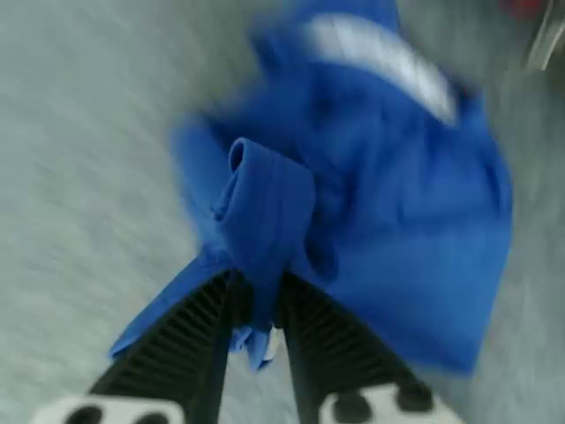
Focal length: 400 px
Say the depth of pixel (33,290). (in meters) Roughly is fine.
~0.25 m
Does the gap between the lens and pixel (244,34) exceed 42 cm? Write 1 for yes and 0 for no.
0
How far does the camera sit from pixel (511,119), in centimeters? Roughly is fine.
~23 cm
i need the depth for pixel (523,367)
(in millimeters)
~258 mm
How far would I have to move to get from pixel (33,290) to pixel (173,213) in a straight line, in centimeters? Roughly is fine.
~10 cm
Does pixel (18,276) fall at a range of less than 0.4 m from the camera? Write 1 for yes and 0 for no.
1
